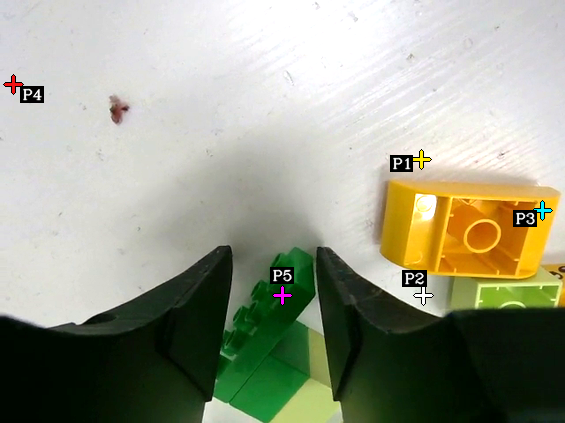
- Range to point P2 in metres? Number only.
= 0.156
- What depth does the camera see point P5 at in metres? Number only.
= 0.129
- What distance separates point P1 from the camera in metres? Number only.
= 0.136
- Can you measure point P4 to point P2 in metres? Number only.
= 0.190
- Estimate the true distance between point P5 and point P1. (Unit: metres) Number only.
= 0.076
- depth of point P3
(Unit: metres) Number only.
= 0.120
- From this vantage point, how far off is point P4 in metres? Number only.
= 0.132
